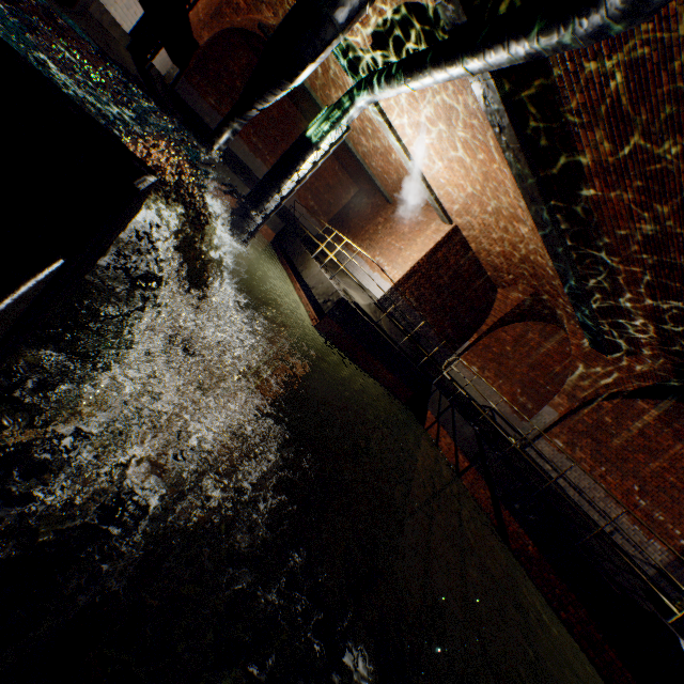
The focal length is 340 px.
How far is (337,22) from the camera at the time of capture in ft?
13.6

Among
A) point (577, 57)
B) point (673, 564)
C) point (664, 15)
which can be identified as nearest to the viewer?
point (664, 15)

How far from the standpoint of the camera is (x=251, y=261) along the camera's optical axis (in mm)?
18172

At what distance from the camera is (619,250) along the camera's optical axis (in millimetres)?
6758

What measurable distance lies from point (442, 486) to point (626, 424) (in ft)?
18.2

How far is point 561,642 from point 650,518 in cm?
405

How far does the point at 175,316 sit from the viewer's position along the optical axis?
1047cm

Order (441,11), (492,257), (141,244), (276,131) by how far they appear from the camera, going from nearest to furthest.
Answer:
(441,11), (492,257), (141,244), (276,131)

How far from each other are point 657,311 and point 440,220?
23.3ft

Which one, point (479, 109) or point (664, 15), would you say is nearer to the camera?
point (664, 15)

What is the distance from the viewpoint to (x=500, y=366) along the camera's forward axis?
13.5 meters

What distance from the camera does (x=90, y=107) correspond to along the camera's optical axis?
3.21 m

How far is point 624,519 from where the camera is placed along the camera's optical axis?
8.74m

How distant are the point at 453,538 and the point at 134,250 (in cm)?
964

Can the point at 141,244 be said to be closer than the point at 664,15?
No

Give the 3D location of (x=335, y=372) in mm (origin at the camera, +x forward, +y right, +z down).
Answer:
(10758, -219, 958)

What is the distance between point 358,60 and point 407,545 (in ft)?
43.0

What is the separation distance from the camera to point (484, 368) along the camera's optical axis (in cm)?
1387

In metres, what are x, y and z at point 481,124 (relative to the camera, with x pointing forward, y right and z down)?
(7.05, 2.88, -4.49)

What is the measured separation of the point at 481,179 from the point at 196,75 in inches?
573

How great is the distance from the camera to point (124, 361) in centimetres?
866

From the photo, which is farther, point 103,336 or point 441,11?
point 103,336

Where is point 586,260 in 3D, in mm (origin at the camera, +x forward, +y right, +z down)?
(7594, 5422, -1815)
